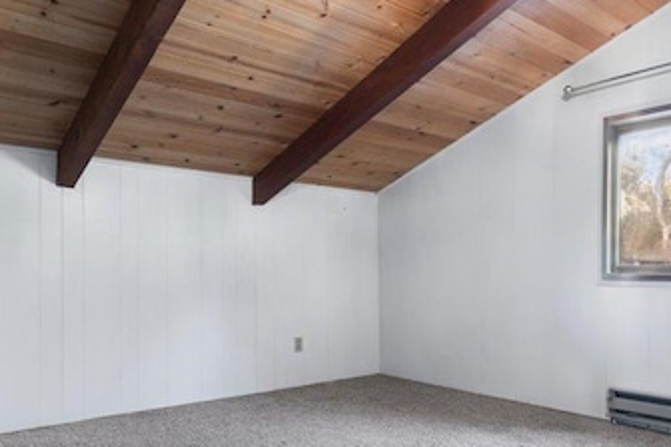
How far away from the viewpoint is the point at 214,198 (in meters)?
4.31

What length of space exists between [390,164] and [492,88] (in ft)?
3.62

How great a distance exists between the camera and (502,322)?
3923 millimetres

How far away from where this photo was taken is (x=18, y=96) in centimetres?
321

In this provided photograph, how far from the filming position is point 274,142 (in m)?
4.04

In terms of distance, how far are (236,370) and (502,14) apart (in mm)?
2962

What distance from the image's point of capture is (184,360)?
4.09m

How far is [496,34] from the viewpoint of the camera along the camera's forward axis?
3197 mm

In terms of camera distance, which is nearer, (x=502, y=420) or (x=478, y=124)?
(x=502, y=420)

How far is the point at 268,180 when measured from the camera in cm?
432

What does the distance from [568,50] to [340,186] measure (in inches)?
82.3

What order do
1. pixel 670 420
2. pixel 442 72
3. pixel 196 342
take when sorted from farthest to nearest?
pixel 196 342 → pixel 442 72 → pixel 670 420

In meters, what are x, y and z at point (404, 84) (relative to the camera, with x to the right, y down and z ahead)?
(0.39, -0.74, 3.19)

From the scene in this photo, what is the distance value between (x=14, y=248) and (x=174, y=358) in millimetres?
1158

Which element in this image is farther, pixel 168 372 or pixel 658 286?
pixel 168 372

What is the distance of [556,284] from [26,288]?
10.5ft

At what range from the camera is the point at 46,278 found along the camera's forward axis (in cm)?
366

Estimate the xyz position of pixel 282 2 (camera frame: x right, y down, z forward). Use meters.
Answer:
(-0.22, -1.01, 2.84)

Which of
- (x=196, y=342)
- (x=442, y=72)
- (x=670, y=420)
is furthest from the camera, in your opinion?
(x=196, y=342)

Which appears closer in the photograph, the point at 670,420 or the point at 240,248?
the point at 670,420

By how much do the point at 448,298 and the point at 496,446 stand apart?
5.30 ft

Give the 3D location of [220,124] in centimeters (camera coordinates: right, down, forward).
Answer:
(-67, -59, 372)

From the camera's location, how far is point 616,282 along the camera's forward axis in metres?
3.26
